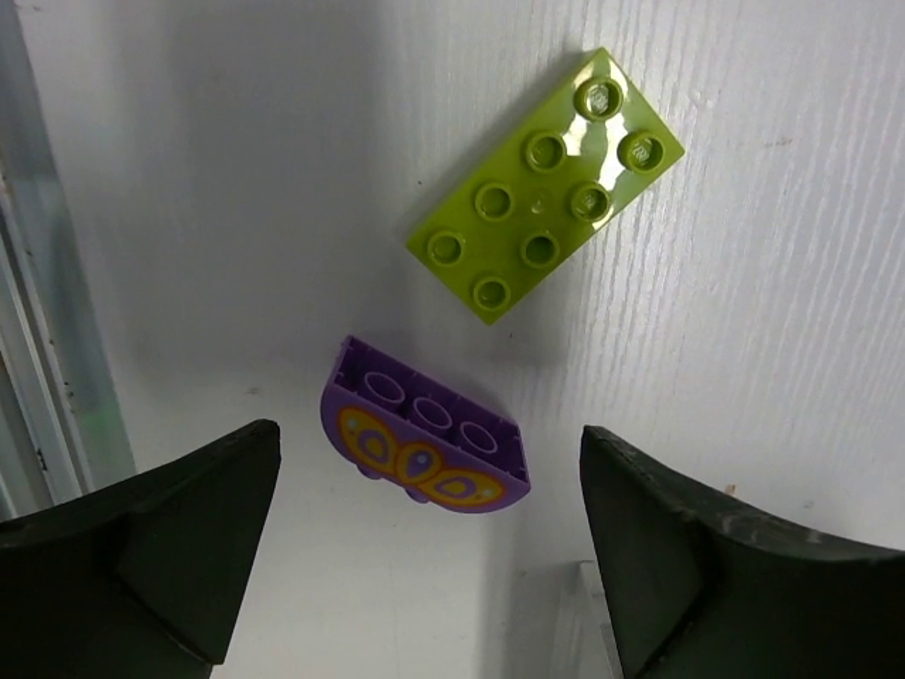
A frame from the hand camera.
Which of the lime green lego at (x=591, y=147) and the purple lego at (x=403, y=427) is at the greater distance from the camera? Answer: purple lego
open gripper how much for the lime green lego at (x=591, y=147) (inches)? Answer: 1.2
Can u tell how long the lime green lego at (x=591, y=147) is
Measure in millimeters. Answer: 63
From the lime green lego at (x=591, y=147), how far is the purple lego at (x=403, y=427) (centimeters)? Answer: 8.5
